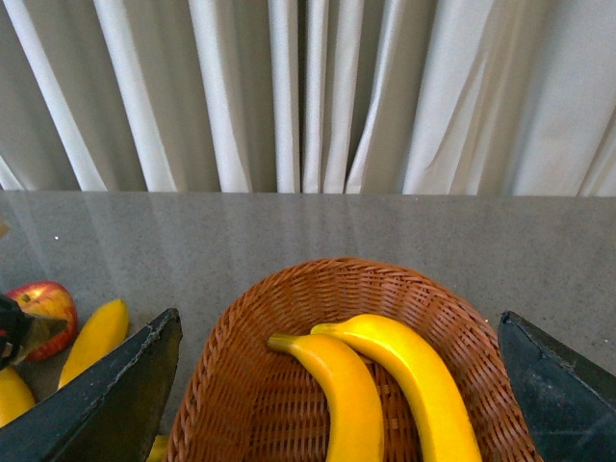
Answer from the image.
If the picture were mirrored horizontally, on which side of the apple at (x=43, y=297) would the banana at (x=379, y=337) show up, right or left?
left
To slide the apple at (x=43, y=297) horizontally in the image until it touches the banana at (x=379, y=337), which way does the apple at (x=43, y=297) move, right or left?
right
